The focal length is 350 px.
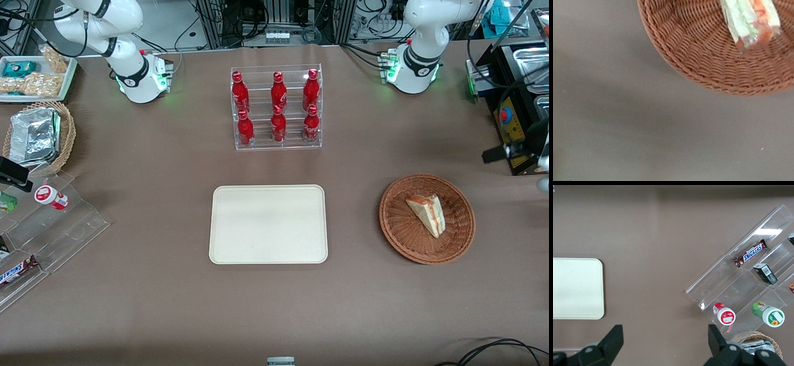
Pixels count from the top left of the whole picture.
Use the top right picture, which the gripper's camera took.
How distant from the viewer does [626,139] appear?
0.626 meters

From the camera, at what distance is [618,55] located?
55.8 cm

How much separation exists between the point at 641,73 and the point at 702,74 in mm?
117

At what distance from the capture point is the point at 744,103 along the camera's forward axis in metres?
0.563

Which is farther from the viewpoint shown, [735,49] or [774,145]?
[774,145]

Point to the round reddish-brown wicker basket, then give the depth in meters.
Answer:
(677,35), 0.501 meters

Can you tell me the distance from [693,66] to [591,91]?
0.195 m

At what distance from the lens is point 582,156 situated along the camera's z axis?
65.6 cm

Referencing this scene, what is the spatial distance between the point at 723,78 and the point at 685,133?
148 millimetres

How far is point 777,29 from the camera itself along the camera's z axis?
37.3 centimetres

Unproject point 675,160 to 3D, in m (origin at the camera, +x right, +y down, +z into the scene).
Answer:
(0.005, 0.126, 0.633)

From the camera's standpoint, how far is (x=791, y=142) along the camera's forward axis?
583 millimetres

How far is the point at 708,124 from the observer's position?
1.935 ft

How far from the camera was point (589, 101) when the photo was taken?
60.3 centimetres

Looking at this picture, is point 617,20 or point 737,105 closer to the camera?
point 617,20

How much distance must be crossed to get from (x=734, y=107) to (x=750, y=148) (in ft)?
0.277

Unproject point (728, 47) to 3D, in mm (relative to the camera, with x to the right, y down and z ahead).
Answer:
(81, -63, 508)

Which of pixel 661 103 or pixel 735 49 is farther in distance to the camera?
pixel 661 103
